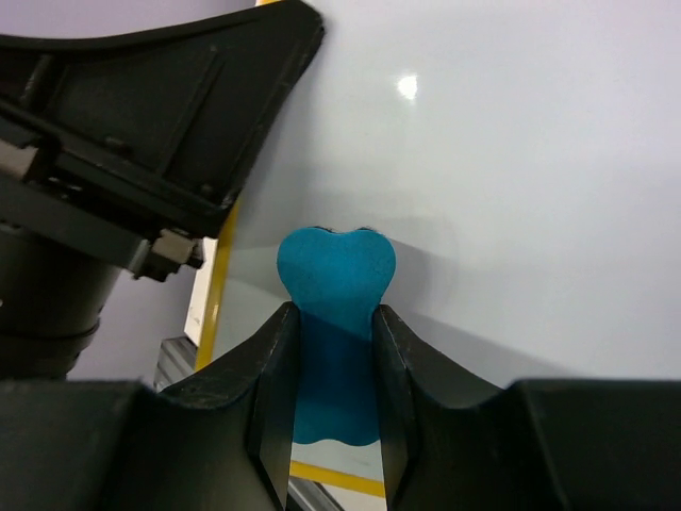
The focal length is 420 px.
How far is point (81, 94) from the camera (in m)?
0.121
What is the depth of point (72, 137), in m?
0.114
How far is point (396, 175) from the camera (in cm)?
15.9
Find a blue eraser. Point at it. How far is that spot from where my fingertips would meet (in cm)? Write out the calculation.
Where the fingertips would meet: pixel (330, 306), depth ≈ 14.9 cm
Blue eraser: pixel (336, 274), depth ≈ 13.5 cm
Ahead = object depth - fingertip depth = 13.5 - 14.9 = -1.4 cm
Right of the fingertips ≈ 0.2 cm
Down from the fingertips ≈ -1.2 cm
Distance = sqrt(ahead^2 + right^2 + down^2) = sqrt((-1.4)^2 + 0.2^2 + (-1.2)^2) = 1.9 cm
